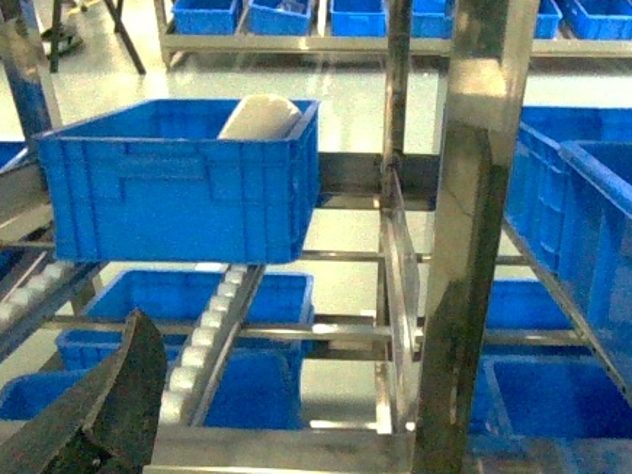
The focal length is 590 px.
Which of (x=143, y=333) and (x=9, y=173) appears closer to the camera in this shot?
(x=143, y=333)

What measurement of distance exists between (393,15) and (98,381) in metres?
0.973

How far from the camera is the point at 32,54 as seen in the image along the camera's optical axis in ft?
3.387

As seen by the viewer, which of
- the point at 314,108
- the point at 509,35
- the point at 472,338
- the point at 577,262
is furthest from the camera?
the point at 314,108

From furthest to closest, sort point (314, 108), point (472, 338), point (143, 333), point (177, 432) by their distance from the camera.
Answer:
1. point (314, 108)
2. point (177, 432)
3. point (472, 338)
4. point (143, 333)

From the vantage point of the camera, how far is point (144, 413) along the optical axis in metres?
0.095

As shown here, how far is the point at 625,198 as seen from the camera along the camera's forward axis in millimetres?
474

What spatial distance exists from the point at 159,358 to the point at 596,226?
1.805 ft

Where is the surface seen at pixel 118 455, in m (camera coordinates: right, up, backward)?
(-0.028, -0.032, -0.088)

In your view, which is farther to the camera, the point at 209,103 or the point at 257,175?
the point at 209,103

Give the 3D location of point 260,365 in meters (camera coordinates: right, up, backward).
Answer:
(-0.088, -0.209, -0.974)

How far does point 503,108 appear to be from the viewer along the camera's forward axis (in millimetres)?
282

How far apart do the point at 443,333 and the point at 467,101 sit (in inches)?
5.91

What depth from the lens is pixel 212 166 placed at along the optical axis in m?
0.707

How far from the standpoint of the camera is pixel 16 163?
1109 mm

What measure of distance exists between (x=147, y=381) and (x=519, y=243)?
0.771m

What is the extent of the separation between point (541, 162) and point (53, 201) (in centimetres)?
61.4

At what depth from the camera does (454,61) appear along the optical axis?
0.273 metres

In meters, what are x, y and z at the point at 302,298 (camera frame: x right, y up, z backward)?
(-0.022, -0.114, -1.097)

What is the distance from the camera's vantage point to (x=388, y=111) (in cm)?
104.0

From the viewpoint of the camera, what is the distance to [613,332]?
0.523 metres

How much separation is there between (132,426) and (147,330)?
1.5cm

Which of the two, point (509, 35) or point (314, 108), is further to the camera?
point (314, 108)
